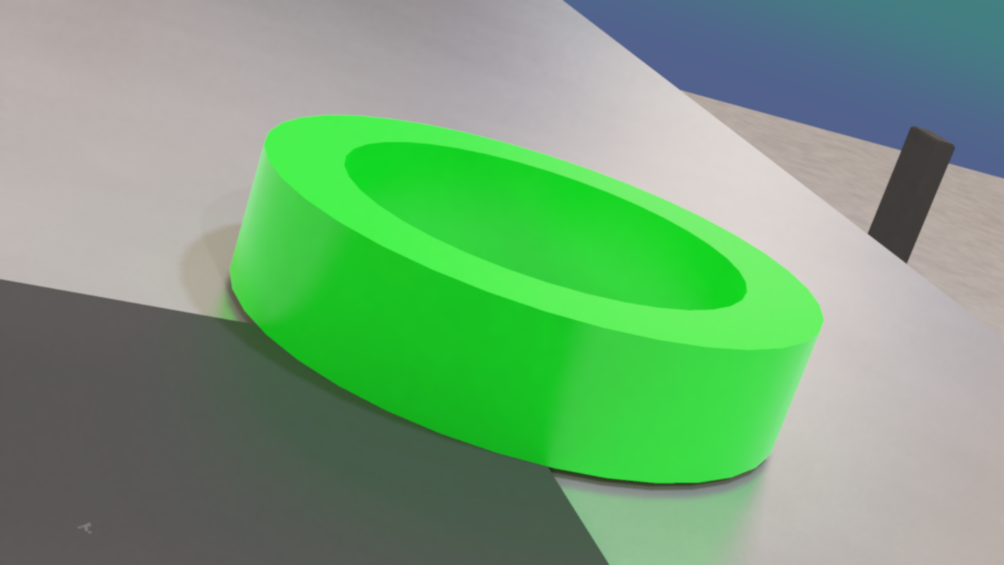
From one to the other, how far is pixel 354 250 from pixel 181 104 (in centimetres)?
15.3

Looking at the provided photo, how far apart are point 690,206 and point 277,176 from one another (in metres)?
0.21

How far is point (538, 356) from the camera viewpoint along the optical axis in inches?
9.04

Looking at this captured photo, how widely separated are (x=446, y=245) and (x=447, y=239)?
2.84 inches

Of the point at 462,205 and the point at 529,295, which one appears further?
the point at 462,205

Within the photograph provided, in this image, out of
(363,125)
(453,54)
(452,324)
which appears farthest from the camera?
(453,54)

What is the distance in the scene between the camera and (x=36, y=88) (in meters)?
0.35

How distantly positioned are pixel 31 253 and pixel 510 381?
86 millimetres

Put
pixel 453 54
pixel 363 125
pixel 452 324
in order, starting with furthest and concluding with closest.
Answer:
pixel 453 54 > pixel 363 125 > pixel 452 324

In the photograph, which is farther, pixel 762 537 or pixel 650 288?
pixel 650 288

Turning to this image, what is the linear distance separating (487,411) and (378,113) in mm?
211

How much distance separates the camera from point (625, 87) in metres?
0.60

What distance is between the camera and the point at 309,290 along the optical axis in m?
0.24

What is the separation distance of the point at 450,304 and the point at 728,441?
53mm

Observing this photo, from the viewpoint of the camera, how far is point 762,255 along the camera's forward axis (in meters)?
0.30

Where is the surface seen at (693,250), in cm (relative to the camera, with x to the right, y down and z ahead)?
(3.8, -0.6, 30.1)

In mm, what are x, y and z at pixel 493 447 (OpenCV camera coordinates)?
(-1, 25, 234)

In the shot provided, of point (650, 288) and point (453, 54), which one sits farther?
point (453, 54)

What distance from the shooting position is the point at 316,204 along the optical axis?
0.24m

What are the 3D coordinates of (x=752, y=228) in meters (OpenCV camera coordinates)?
(0.072, -0.016, 0.441)

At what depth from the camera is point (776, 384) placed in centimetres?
25.3

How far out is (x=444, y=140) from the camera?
310mm

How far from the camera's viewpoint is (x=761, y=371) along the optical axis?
0.809 ft
